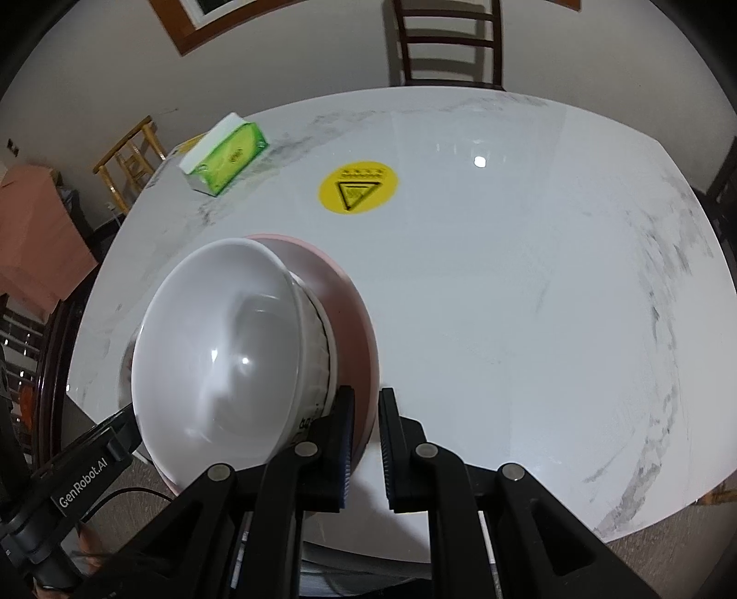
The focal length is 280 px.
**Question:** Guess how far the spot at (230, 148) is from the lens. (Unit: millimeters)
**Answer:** 351

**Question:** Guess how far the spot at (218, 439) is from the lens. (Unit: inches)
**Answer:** 5.1

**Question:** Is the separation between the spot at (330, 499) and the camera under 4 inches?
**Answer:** yes

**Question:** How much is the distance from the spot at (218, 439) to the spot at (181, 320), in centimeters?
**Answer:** 7.0

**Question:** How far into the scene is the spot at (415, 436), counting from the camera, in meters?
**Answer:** 0.087

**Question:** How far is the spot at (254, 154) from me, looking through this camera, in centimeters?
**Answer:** 39.4

